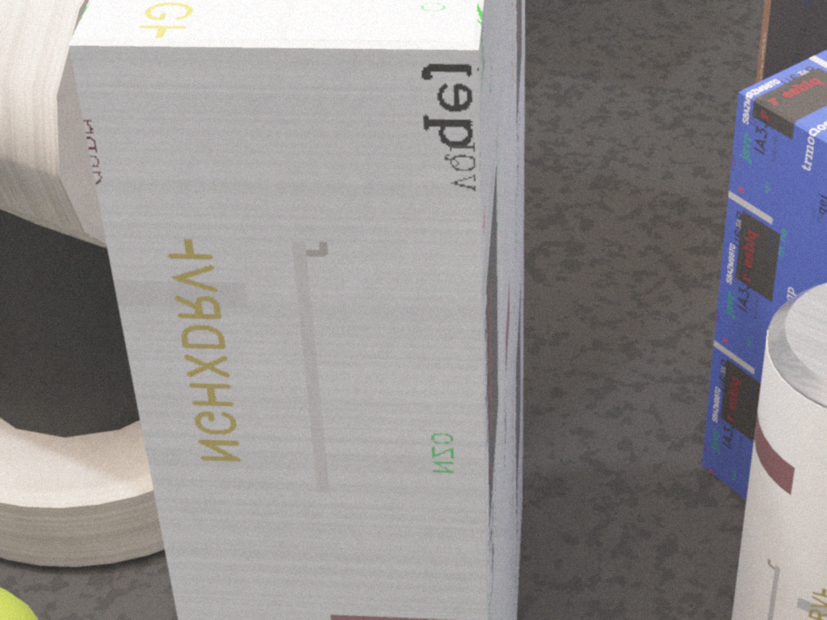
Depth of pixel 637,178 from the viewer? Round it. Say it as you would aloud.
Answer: Seventy-one centimetres
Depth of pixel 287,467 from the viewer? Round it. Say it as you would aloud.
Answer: Twenty-eight centimetres
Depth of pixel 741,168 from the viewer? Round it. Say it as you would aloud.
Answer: Forty-nine centimetres
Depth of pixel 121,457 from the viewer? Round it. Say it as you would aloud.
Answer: Fifty-four centimetres
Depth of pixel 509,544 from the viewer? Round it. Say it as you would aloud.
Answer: Forty-three centimetres
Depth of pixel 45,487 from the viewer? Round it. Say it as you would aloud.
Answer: Fifty-three centimetres
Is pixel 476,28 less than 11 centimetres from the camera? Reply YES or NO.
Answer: NO
